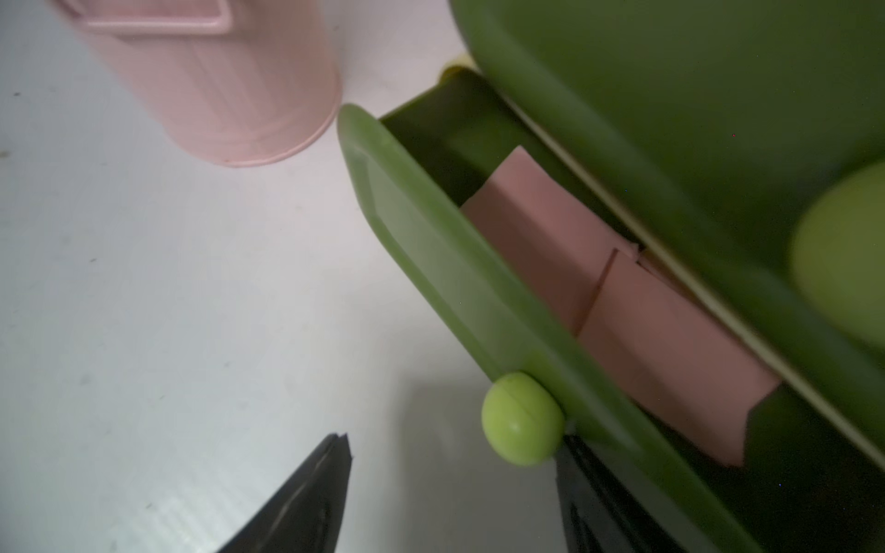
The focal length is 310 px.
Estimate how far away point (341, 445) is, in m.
0.088
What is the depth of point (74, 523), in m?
0.108
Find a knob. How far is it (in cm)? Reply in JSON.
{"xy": [521, 419], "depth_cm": 8.0}
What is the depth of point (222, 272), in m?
0.137
